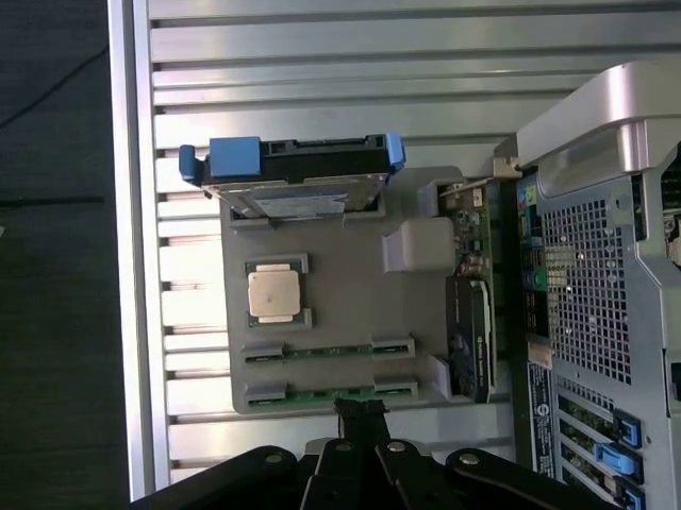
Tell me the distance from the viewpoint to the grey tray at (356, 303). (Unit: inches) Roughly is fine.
15 in.

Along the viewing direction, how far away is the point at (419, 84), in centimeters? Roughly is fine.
39 cm.

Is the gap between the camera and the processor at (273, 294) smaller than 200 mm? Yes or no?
No.

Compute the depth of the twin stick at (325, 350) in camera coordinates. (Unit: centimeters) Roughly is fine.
36 cm.

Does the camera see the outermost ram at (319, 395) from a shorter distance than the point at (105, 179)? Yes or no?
Yes.

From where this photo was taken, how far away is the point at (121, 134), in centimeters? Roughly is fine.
38 cm.

